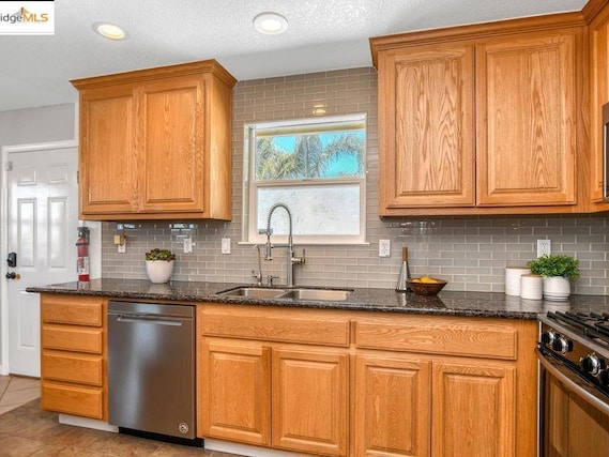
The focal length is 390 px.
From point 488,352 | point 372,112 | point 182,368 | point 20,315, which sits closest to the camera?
point 488,352

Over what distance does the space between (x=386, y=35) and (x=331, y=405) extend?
2064mm

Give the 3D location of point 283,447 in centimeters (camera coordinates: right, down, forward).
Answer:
(-12, 119, 214)

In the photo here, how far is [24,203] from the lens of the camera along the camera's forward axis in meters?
3.55

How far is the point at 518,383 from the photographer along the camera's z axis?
1.85 meters

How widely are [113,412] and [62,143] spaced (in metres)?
2.34

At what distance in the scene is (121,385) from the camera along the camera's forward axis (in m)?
2.38

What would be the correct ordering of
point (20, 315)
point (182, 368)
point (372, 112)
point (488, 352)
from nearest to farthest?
point (488, 352) → point (182, 368) → point (372, 112) → point (20, 315)

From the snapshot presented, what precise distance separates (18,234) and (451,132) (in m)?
3.75

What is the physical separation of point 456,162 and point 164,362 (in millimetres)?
2029

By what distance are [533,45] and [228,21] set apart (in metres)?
1.65

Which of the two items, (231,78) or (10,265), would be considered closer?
(231,78)

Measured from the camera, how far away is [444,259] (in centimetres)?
256

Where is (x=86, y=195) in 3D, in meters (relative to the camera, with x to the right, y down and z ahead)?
(-1.59, -0.24, 2.82)

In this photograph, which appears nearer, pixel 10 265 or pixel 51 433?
pixel 51 433

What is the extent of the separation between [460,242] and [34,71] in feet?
10.3

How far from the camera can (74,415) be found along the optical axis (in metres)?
2.55

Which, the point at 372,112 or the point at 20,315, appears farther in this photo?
the point at 20,315

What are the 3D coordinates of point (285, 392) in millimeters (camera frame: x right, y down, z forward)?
(-105, 883, 2125)

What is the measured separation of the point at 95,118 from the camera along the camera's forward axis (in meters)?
2.80

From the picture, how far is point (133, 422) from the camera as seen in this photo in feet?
7.75

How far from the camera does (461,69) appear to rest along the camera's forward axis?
223cm

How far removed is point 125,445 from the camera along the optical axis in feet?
7.71
